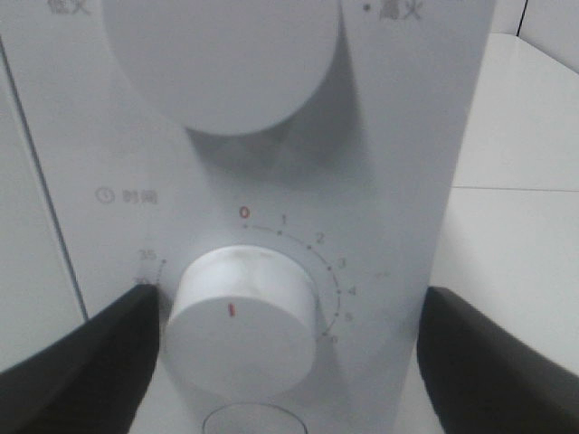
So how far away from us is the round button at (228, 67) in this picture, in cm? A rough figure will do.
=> Its depth is about 7 cm.
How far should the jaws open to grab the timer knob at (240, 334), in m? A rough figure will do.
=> About 0.03 m across.
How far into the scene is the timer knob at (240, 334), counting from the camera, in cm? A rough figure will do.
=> Close to 10 cm.
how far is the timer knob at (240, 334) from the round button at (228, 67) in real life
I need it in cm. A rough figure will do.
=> They're about 6 cm apart.
